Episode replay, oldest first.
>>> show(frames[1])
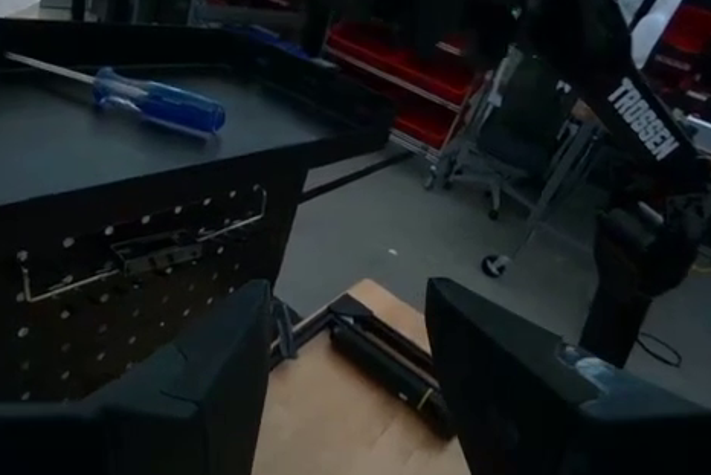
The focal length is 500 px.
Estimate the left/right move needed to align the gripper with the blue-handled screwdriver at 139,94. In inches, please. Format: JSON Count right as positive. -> {"right_in": -4.9}
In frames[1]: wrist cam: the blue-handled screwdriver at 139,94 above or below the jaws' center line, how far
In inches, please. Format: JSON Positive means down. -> {"down_in": -0.7}
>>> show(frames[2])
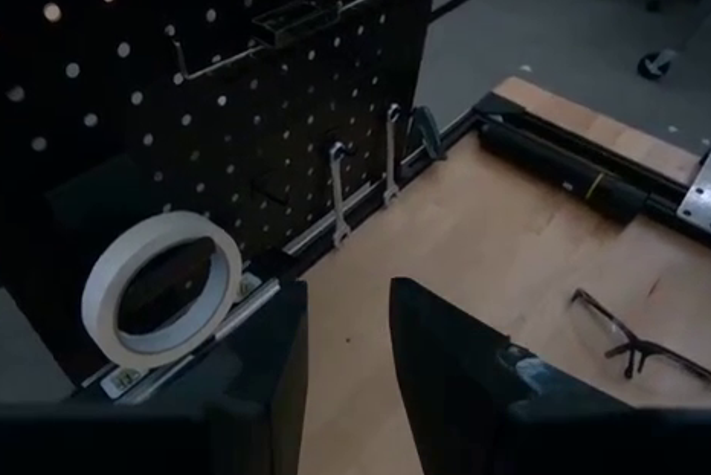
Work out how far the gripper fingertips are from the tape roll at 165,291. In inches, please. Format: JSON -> {"estimate_in": 8.4}
